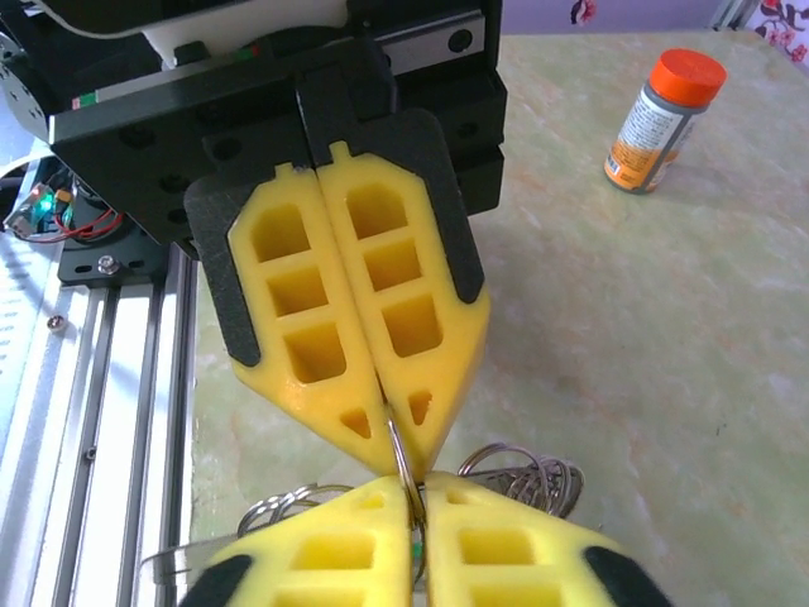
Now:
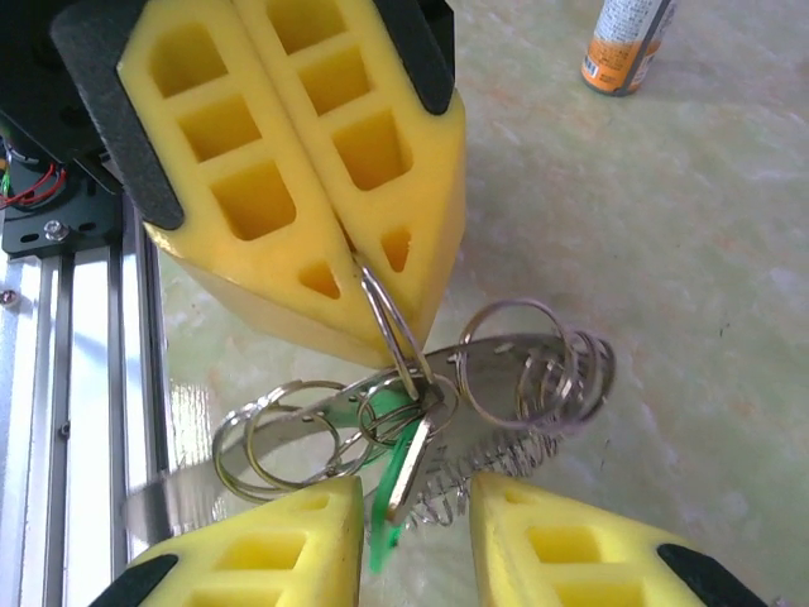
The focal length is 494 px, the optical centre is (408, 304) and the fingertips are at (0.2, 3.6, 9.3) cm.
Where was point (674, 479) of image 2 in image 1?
[661, 571]
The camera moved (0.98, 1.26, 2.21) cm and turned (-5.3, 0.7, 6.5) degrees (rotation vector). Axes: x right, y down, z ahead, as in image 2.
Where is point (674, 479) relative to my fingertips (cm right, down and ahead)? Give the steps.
Same point in image 1: (661, 571)
Lens distortion: small
Corrected for the turn = (661, 571) rotated by (5.3, -0.7, -6.5) degrees = (668, 485)
Parallax in x = 668 - 674 = -6 px, too small to triangulate
Depth by eye ≈ 26.1 cm
Right of the camera ≈ 14.3 cm
Down from the camera ≈ 9.4 cm
From the fingertips = (right, down, depth) - fingertips = (14.3, 9.4, 26.1) - (0.2, 3.6, 9.3) = (14.1, 5.8, 16.8) cm
Would the fingertips close on that exact spot? no
